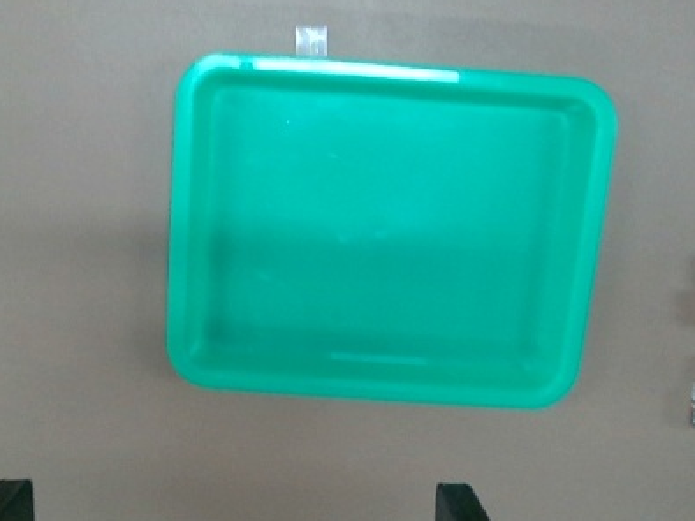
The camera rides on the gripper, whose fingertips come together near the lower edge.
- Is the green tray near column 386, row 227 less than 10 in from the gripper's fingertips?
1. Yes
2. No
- 2
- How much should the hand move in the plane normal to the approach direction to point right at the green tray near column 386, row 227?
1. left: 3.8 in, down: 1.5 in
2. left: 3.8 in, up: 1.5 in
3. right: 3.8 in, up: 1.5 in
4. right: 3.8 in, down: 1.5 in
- 3
